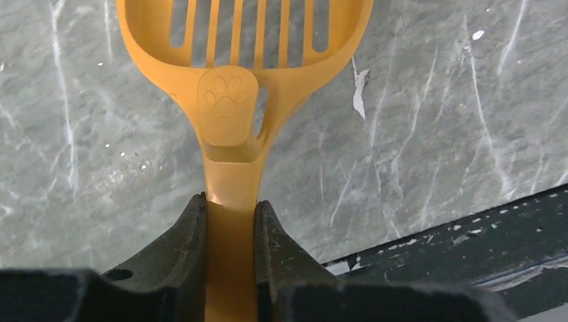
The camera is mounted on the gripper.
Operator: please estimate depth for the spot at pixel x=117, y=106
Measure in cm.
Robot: 22.4 cm
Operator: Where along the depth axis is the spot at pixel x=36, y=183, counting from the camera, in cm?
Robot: 22.9 cm
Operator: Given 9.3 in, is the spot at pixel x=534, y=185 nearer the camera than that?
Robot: no
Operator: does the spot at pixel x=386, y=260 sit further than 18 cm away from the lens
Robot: yes
